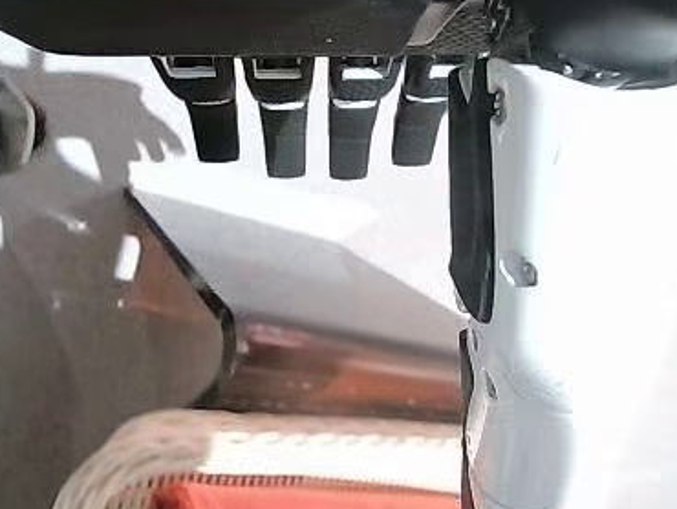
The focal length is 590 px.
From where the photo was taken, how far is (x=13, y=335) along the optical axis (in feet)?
1.85

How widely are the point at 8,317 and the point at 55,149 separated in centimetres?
16.6

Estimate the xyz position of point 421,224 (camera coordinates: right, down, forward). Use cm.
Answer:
(11.0, -4.1, 78.9)

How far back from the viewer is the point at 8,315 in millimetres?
559

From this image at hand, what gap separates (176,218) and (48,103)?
0.17m

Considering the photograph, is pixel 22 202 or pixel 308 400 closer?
pixel 308 400

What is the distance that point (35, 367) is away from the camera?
1.887ft

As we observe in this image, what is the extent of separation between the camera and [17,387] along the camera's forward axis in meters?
0.57

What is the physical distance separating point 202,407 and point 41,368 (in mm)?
341

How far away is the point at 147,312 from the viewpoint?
62.7cm

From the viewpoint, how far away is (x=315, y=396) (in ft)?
1.07

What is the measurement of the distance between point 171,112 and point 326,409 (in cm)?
40.7

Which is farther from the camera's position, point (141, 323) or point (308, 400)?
point (141, 323)

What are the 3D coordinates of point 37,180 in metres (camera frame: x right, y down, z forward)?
(-0.290, -0.071, 0.561)

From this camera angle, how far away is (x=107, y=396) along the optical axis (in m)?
0.61

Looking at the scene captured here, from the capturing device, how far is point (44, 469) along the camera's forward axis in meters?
0.59

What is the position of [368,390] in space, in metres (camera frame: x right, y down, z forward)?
(0.017, 0.077, 0.344)

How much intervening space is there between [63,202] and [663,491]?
1175 mm

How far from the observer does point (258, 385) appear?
31.0 cm

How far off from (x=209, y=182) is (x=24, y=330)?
0.23 metres

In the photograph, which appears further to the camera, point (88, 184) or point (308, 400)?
point (88, 184)
